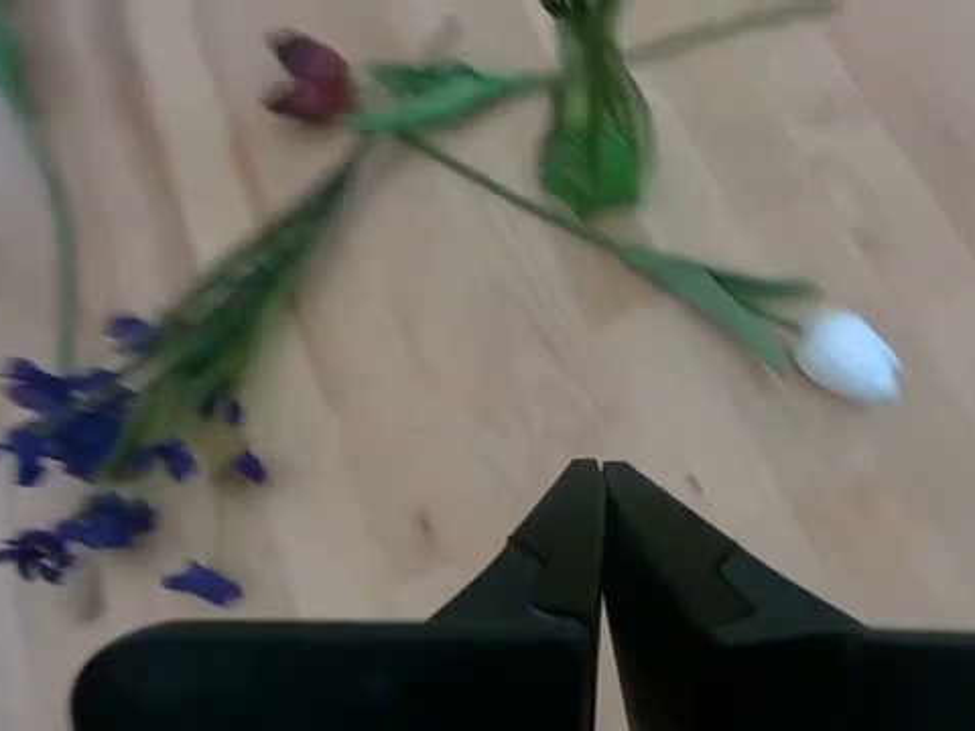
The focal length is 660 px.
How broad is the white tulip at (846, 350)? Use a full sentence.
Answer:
To grasp the white tulip at (846, 350), the gripper must open about 0.047 m.
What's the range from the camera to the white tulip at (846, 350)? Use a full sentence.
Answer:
Looking through the camera, the white tulip at (846, 350) is about 0.292 m away.
